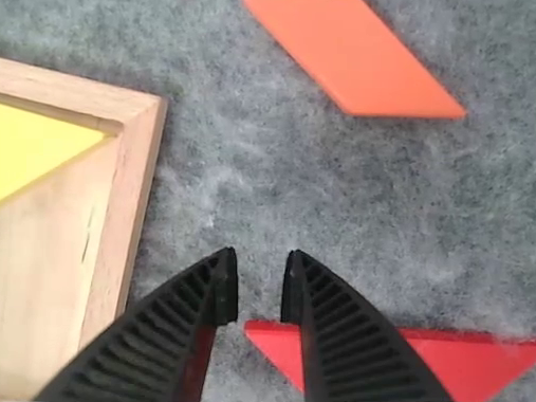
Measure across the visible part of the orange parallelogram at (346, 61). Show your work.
Physical size ≈ 2.6 cm
Endpoints: (320, 87), (386, 25)
Apparent size = √((386 − 320)² + (87 − 25)²) = 91 px
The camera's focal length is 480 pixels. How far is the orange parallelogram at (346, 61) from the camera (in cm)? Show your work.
Distance from the camera = focal length × physical size / apparent size = 480 × 2.6 / 91 = 13.7 cm
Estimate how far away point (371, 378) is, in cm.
8.5
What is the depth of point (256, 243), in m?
0.157
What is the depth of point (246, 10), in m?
0.152
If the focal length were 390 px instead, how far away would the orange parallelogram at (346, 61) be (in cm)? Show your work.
Distance from the camera = focal length × physical size / apparent size = 390 × 2.6 / 91 = 11.1 cm
